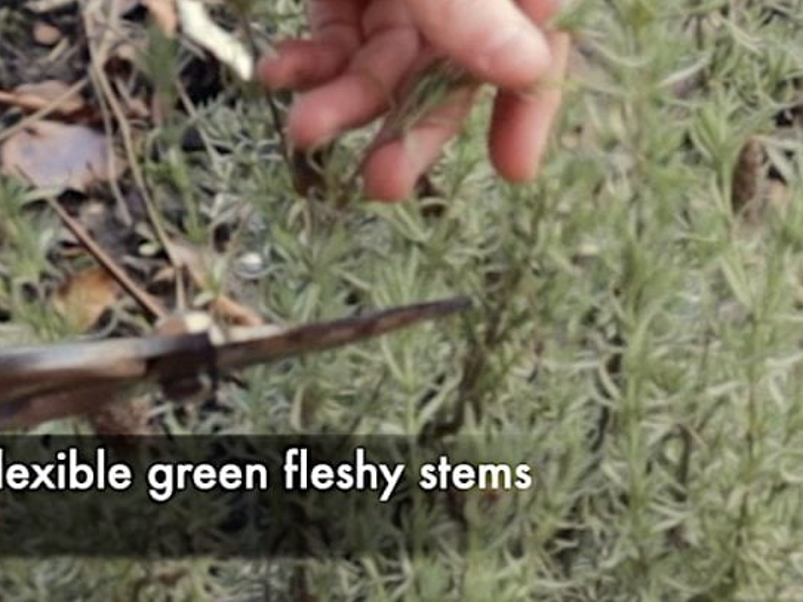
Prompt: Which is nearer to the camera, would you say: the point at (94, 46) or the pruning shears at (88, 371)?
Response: the pruning shears at (88, 371)

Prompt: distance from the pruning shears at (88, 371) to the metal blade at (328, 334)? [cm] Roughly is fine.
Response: approx. 7 cm

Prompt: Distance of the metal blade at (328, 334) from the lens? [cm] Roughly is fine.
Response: approx. 86 cm

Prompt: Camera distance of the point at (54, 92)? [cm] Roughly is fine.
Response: approx. 126 cm

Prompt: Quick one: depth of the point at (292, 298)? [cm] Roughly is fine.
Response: approx. 91 cm

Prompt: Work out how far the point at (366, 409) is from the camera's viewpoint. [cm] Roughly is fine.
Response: approx. 94 cm

